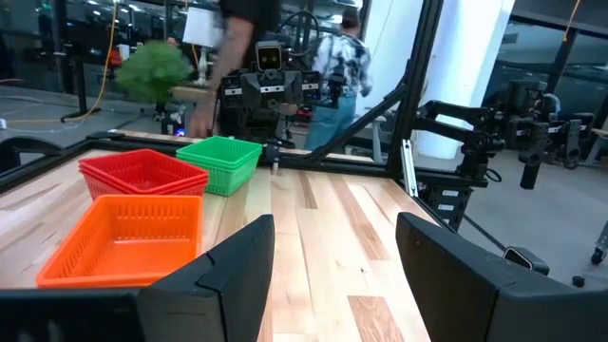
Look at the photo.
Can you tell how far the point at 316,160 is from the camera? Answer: I'd estimate 79.7 centimeters.
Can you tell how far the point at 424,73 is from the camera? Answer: I'd estimate 74.0 centimeters.
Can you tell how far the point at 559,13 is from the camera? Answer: I'd estimate 433.1 centimeters.
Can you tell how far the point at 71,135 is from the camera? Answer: I'd estimate 340.5 centimeters.
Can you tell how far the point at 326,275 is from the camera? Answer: I'd estimate 39.6 centimeters.
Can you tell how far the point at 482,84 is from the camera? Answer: I'd estimate 455.0 centimeters.
